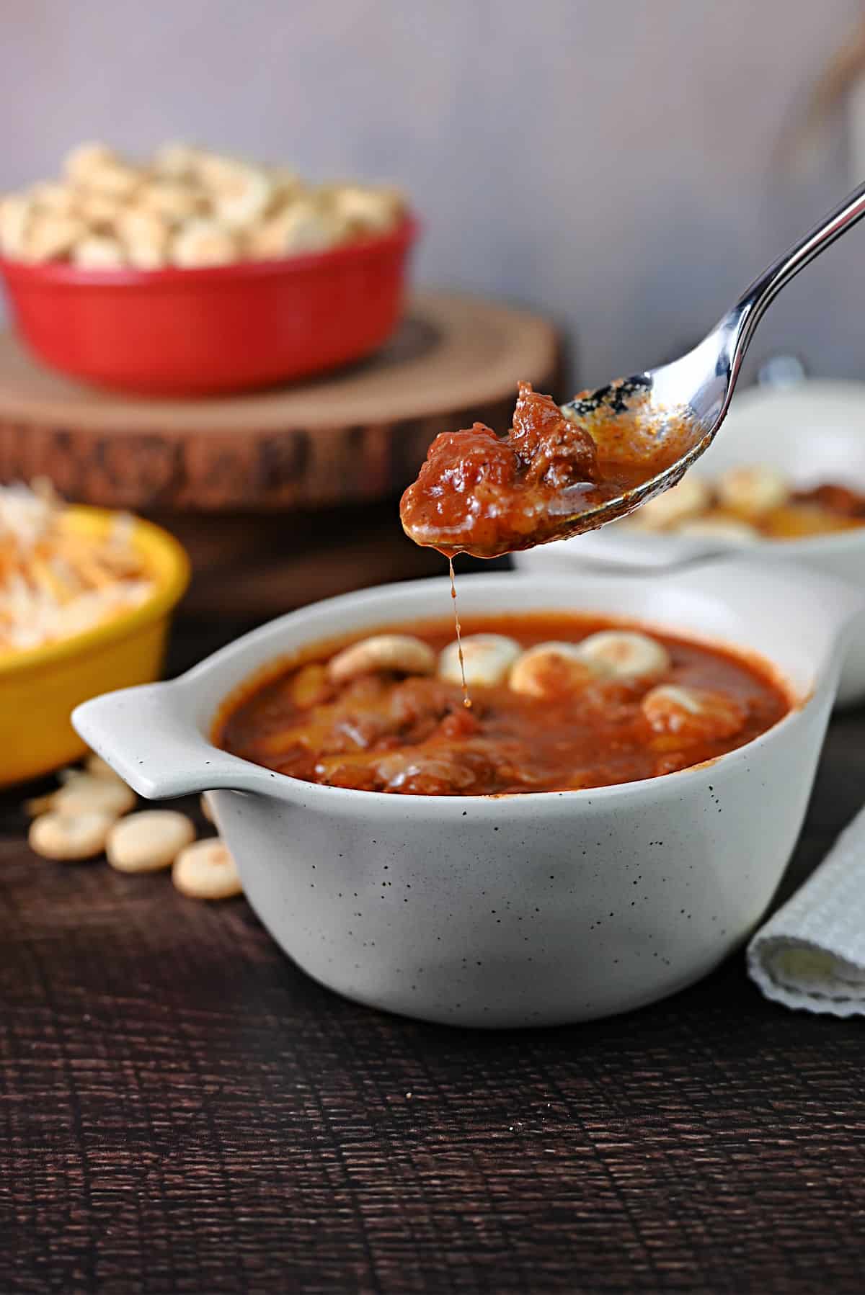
Looking at this photo, what's the depth of the bowl handle at (x=160, y=745) in cm? Just the number.
46.6
